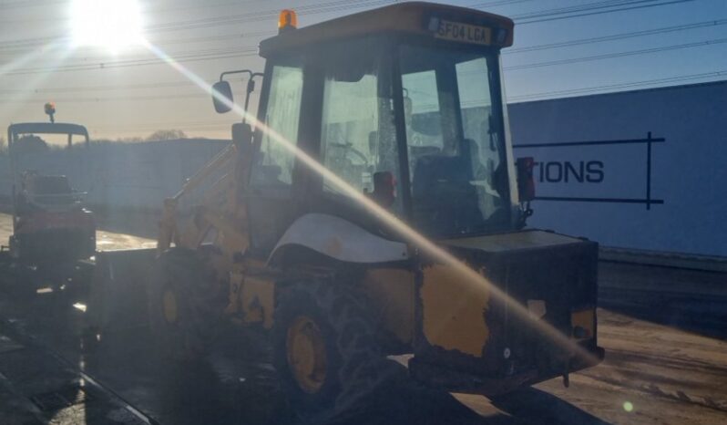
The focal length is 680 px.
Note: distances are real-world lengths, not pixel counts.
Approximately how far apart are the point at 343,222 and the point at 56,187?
7.50 metres

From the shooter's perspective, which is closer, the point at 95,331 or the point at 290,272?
the point at 290,272

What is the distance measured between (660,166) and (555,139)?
2.37 metres

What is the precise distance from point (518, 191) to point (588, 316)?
47.8 inches

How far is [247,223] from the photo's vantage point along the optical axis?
21.1 ft

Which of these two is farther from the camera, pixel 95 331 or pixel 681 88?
pixel 681 88

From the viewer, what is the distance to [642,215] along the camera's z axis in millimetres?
13547

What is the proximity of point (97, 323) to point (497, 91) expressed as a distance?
18.8 feet

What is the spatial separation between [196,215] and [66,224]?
14.9 ft

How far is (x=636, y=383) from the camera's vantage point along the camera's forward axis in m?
6.49

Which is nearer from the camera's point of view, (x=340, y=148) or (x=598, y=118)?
(x=340, y=148)

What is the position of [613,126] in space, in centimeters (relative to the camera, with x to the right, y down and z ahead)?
(513, -177, 1397)

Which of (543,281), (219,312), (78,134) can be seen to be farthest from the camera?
(78,134)

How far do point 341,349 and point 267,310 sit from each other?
1.15 m

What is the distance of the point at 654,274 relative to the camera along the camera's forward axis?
13.1m

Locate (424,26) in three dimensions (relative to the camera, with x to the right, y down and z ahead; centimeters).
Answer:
(45, -136, 500)

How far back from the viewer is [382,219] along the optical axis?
5105 millimetres

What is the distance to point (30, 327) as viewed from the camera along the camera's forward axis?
865 centimetres

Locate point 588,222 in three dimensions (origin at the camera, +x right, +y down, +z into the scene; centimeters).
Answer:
(476, 22, 1445)

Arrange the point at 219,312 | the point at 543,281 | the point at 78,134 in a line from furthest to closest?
the point at 78,134
the point at 219,312
the point at 543,281

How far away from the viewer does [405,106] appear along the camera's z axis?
205 inches

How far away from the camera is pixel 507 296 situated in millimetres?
4684

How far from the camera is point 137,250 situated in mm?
8719
